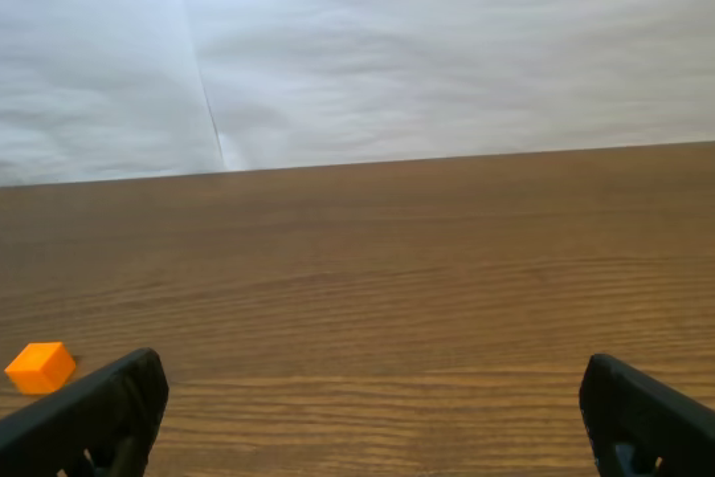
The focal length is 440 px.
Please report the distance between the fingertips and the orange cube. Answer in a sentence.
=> Distance from the claw tips to the orange cube is estimated at 32.1 cm.
